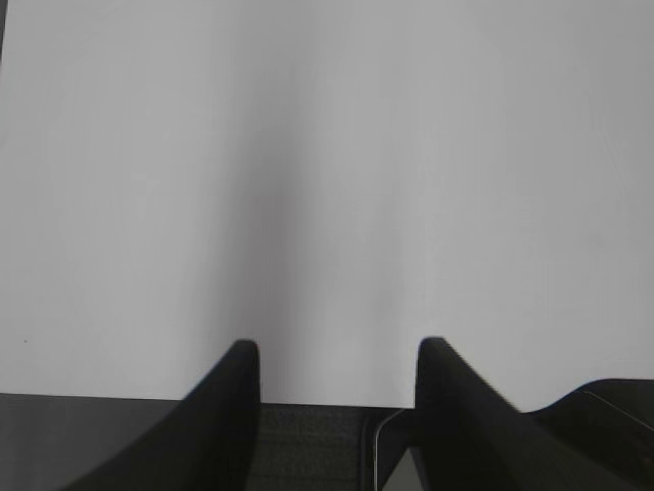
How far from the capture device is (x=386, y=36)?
380 millimetres

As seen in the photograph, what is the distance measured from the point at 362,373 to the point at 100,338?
0.608ft

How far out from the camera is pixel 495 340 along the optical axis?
0.35 meters

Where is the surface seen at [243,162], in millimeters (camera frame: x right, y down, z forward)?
(-62, -49, 371)

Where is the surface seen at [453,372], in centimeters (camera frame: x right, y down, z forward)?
(2.5, 2.8, 9.8)

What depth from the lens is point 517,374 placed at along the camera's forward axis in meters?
0.34

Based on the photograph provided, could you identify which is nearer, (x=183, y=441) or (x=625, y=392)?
(x=183, y=441)

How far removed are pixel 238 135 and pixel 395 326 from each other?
180 mm

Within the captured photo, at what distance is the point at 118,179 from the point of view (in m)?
0.37

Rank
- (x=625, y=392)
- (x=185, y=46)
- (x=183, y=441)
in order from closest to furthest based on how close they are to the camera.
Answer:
(x=183, y=441)
(x=625, y=392)
(x=185, y=46)

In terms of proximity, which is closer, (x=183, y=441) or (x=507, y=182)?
(x=183, y=441)

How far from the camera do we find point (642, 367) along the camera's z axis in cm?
34.4

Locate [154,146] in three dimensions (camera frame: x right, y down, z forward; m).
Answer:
(-0.128, -0.061, 0.375)

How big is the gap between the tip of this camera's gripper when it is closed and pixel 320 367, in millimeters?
238

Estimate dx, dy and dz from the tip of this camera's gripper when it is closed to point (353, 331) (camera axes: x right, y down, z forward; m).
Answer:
(0.016, 0.037, 0.233)

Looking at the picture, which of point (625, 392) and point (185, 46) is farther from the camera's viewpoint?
point (185, 46)

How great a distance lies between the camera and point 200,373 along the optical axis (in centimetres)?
35.1

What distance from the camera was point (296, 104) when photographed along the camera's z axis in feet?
1.23

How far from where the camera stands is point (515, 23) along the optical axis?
1.240 feet

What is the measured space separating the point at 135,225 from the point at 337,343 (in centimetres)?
16.9

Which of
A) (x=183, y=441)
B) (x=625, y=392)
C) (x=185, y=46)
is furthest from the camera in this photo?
(x=185, y=46)

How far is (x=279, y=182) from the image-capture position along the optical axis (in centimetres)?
36.9

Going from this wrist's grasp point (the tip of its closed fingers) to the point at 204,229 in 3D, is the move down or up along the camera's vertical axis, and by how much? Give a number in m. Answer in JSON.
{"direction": "up", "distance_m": 0.035}

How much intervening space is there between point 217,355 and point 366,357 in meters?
0.10

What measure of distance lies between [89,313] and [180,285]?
6.6cm

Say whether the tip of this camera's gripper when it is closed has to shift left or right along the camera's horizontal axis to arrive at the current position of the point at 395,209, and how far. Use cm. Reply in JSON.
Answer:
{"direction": "right", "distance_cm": 4.7}

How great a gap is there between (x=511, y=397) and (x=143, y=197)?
29.4 cm
